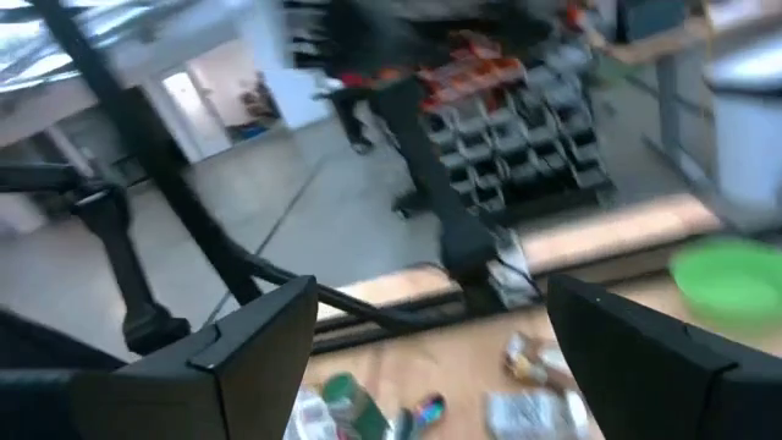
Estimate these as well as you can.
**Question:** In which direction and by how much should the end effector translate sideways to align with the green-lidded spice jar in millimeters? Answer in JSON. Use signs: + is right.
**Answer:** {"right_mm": -56}

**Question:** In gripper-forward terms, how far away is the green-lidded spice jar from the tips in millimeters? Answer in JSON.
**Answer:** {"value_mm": 263}

